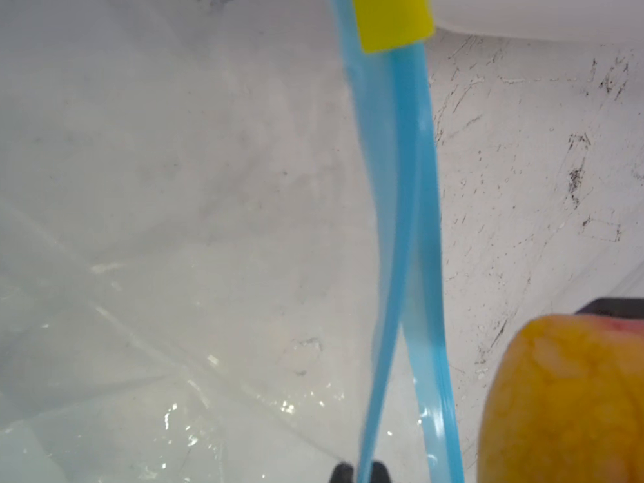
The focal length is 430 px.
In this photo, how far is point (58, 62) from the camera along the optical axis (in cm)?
16.0

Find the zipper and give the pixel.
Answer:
(396, 198)

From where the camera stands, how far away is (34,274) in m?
0.173

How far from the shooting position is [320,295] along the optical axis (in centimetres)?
22.5

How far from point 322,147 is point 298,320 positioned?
3.22 inches

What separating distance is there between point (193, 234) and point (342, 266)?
0.075 meters

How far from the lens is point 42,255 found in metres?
0.172

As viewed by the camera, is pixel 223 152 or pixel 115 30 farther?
pixel 223 152

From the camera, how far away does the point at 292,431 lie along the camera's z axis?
239 millimetres

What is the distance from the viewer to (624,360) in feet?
0.237

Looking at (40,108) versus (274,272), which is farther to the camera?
(274,272)

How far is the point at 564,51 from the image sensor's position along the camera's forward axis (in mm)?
251

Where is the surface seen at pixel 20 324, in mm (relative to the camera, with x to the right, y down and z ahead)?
(-113, 30, 176)

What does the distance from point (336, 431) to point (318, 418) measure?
0.053 ft

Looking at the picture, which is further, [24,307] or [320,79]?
[320,79]

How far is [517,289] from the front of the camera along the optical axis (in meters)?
0.287

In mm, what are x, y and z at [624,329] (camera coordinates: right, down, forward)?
(59, 16, 79)

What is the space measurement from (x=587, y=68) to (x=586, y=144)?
46 mm
